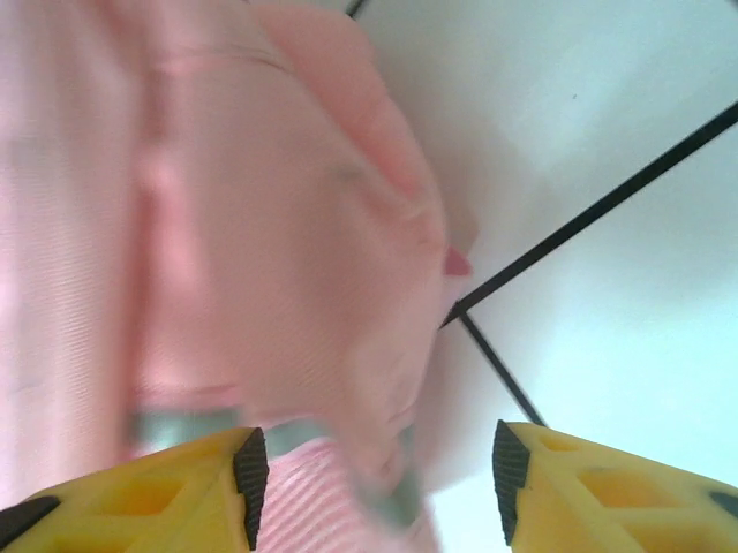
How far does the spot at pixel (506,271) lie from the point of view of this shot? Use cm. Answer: 13.7 centimeters
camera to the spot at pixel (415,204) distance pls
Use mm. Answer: 139 millimeters
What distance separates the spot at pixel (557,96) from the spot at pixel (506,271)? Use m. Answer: 0.050 meters
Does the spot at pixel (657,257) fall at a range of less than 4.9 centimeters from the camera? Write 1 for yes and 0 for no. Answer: 0
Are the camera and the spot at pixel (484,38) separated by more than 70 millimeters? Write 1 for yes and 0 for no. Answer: 1
